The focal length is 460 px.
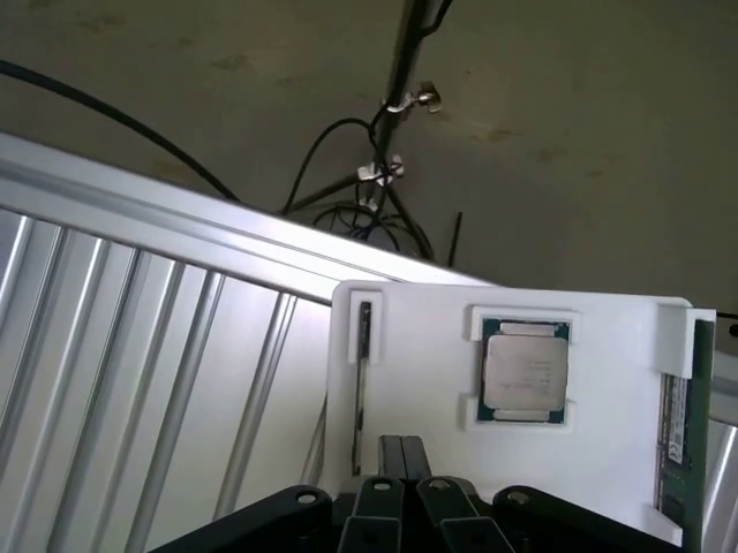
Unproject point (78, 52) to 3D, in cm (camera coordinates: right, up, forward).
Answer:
(-69.2, 55.0, 107.5)

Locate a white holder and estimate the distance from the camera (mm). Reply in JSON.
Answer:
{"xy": [432, 403], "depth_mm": 239}

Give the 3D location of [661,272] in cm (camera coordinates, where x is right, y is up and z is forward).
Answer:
(75.5, 2.4, 115.7)

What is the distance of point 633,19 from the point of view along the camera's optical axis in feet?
3.826

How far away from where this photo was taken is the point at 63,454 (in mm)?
236

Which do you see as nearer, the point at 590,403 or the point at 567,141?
the point at 590,403

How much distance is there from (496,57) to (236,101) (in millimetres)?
658

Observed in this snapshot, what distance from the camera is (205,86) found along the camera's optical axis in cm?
109.4

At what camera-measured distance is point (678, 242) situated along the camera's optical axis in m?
1.162

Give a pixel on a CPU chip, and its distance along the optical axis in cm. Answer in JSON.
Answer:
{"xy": [525, 371], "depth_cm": 22.7}

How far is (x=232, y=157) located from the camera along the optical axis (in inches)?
43.04

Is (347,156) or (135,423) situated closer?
(135,423)

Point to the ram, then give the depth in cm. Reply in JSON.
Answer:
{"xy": [679, 430], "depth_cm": 22.9}

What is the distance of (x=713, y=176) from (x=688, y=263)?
0.779 feet

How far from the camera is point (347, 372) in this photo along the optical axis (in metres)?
0.238

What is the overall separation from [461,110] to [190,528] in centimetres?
110.5

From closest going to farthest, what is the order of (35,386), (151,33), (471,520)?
(471,520)
(35,386)
(151,33)

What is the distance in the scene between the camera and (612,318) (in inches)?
9.55

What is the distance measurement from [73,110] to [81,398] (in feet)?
3.641

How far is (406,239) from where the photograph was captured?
1100 millimetres
